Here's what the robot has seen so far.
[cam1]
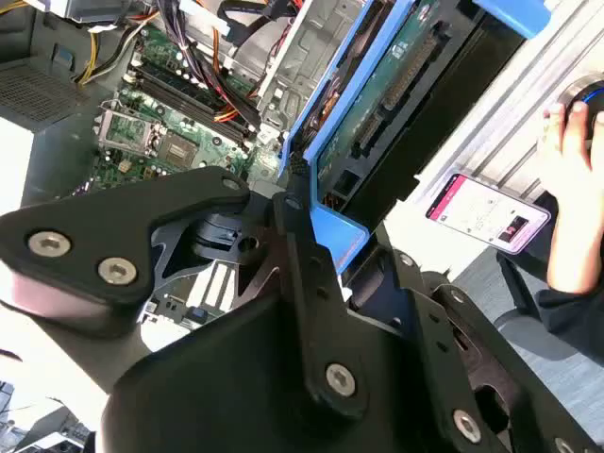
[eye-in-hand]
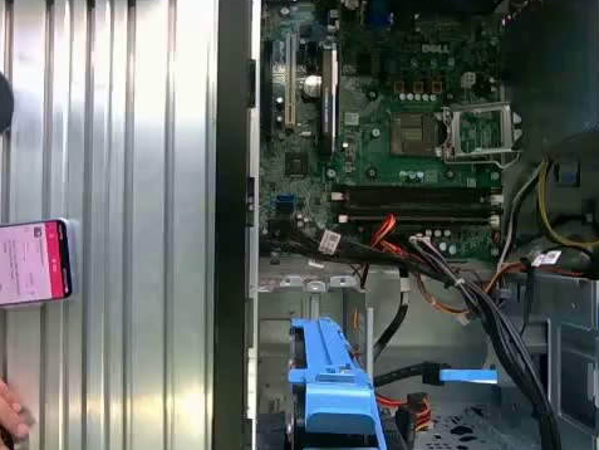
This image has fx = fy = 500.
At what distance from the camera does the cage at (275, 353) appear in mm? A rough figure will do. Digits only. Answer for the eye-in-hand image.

475

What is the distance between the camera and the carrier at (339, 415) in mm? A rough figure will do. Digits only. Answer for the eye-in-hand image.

122

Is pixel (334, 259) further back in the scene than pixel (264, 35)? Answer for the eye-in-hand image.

No.

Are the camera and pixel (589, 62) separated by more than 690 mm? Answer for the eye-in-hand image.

No.

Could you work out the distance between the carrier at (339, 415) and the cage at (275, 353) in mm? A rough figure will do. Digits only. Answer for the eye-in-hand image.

362

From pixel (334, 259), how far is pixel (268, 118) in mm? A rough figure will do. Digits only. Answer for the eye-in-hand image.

154

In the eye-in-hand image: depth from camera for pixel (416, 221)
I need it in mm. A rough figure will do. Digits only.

465

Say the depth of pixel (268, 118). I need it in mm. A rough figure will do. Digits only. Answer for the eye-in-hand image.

469

